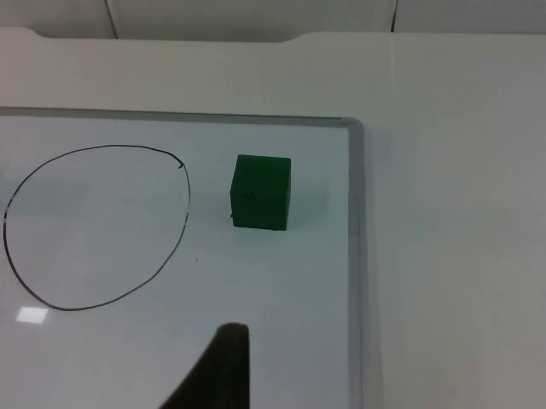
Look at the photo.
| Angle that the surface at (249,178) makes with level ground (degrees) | 2 |
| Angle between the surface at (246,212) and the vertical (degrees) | 3 |
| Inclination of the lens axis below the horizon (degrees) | 47 |
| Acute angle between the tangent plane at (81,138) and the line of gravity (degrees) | 90 |
